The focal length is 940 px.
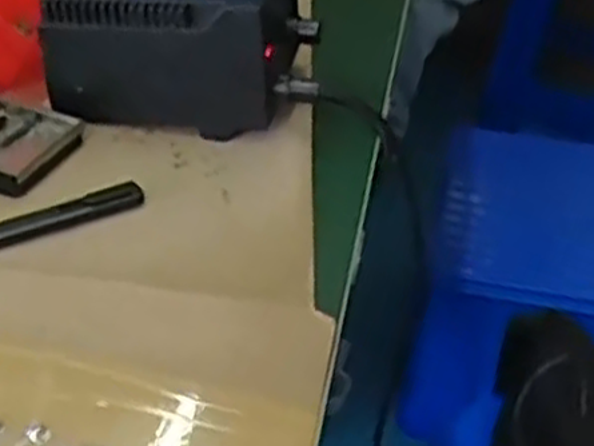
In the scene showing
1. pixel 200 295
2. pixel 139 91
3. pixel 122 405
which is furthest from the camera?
pixel 139 91

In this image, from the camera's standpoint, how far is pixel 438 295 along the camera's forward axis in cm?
124.7

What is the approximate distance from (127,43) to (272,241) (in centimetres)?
15.9

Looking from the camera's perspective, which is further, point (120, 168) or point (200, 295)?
point (120, 168)

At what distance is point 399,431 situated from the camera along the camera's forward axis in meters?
1.378

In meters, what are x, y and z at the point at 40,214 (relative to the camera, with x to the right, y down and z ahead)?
(-0.140, -0.005, 0.513)

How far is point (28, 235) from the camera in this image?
496 millimetres

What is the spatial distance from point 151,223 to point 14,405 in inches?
5.41

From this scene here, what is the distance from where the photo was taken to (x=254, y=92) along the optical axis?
1.849ft

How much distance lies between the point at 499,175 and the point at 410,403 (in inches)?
20.92

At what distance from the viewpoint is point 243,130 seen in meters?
0.584

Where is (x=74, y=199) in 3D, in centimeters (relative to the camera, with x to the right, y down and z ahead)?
(-12.4, -1.3, 52.3)

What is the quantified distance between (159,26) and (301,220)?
0.144 meters

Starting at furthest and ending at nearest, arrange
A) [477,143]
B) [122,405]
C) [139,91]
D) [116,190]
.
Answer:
[477,143]
[139,91]
[116,190]
[122,405]

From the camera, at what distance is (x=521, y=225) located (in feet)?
5.900

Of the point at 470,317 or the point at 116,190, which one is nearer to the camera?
the point at 116,190

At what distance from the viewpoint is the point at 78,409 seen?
40.3 centimetres

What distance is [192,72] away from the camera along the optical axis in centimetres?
56.6

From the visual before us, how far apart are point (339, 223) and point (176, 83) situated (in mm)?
138

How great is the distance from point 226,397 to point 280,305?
0.062 metres

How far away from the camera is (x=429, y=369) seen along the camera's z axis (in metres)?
1.317

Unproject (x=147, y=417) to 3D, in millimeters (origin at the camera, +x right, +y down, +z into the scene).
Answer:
(-64, 83, 402)
